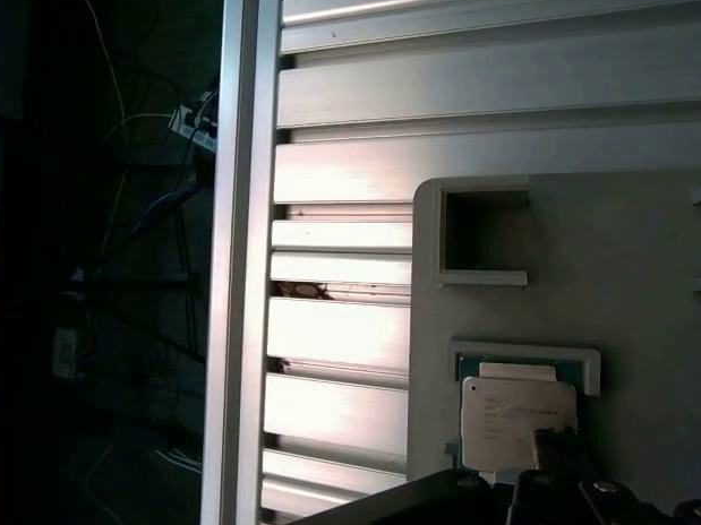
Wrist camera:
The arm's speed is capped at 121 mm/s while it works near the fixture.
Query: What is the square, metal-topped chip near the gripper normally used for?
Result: Processing data in a computer
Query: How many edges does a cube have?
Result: A cube has twelve edges.
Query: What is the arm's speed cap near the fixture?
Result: The arm's speed is capped at 121 mm/s.
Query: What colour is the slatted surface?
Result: The slatted surface is silver.
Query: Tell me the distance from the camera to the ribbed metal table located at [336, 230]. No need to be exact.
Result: roughly 0.21 m
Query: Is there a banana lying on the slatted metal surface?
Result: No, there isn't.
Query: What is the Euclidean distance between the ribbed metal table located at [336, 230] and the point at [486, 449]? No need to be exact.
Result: roughly 0.11 m
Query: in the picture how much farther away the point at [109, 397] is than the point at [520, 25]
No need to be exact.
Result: roughly 0.98 m
